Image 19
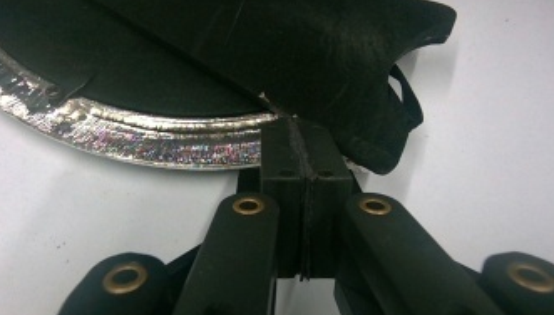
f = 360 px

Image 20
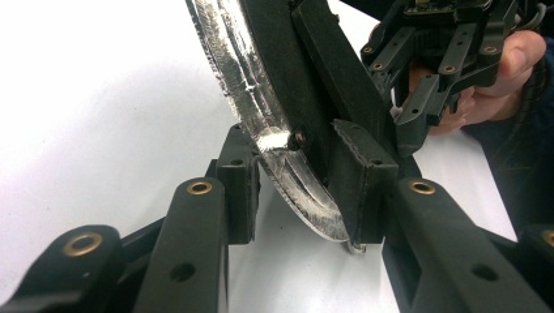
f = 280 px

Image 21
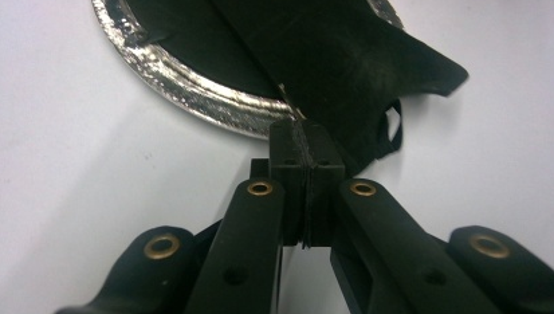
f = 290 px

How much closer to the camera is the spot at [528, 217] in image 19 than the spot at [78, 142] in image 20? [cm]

2.9 cm.

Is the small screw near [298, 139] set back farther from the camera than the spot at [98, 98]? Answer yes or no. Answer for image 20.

No.

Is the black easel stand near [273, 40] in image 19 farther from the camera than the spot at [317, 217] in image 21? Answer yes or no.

Yes.

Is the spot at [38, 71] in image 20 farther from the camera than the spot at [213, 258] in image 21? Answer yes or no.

Yes.

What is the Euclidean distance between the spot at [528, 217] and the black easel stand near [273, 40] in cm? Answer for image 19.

Around 9.3 cm.

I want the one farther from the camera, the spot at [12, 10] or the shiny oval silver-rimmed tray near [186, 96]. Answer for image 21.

The spot at [12, 10].

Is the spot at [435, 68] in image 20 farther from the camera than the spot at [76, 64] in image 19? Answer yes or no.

Yes.

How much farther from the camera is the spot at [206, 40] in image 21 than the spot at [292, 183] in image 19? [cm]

4.5 cm.

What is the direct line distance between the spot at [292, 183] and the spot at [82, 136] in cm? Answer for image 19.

Around 6.6 cm.

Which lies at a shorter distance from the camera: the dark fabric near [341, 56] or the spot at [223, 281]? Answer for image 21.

The spot at [223, 281].

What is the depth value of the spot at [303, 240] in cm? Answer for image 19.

Around 7.8 cm.

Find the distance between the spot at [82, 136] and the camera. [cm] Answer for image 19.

Around 10.3 cm.

